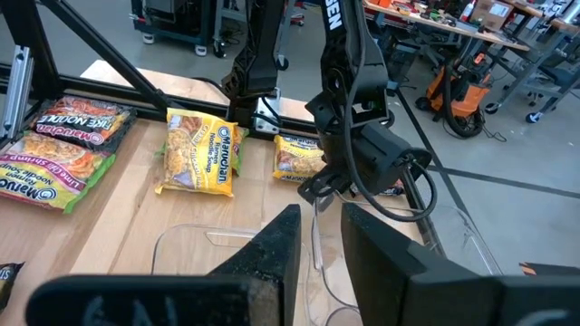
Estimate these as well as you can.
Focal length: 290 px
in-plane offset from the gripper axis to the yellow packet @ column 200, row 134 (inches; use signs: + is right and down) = -6.4, 2.7
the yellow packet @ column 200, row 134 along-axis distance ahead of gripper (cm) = 38.1
